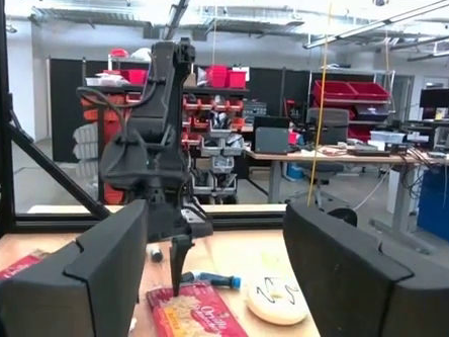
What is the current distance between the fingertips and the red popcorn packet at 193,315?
36.4 centimetres
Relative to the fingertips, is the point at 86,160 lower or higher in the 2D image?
higher
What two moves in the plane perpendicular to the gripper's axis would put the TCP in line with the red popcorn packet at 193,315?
0.3 centimetres right / 28.5 centimetres down
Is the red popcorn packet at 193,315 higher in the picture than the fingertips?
no
